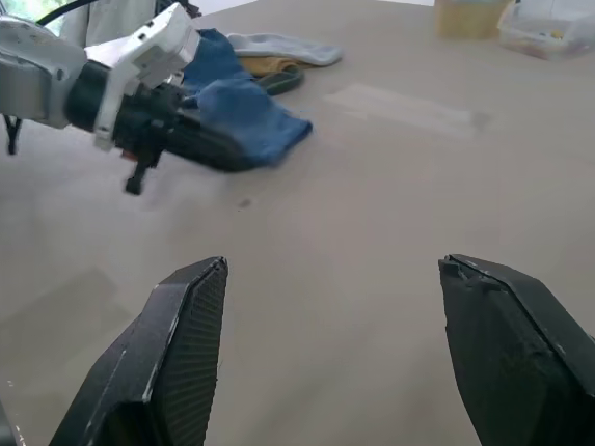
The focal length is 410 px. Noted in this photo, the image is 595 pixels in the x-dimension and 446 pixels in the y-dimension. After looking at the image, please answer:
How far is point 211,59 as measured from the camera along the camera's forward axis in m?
0.480

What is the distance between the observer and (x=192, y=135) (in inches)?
12.17

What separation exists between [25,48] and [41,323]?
18.4 centimetres

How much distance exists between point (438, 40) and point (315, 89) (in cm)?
23.2

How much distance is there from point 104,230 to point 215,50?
0.938 feet

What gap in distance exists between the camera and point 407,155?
1.082 ft

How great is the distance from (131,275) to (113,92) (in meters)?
0.129

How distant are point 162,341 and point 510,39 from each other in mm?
592

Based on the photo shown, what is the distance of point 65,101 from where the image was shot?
11.41 inches

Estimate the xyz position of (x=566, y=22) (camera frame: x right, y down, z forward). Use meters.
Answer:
(0.320, -0.239, 0.486)

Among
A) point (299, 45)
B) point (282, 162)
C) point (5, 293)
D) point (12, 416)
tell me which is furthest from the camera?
point (299, 45)

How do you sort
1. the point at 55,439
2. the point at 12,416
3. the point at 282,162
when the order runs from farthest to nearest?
the point at 282,162
the point at 12,416
the point at 55,439

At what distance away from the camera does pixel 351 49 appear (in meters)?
0.569

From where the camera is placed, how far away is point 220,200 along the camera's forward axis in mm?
303

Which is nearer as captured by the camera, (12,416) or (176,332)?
(176,332)

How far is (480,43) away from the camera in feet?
1.798

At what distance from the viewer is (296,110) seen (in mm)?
421

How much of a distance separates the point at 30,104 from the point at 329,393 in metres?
0.278

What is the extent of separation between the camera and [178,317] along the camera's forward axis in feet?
0.226

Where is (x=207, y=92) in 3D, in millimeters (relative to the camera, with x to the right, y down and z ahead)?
(-87, -126, 396)

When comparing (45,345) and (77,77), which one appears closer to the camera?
(45,345)

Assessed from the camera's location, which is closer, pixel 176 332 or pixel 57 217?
pixel 176 332

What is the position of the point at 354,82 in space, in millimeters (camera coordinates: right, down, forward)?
(66, -161, 471)
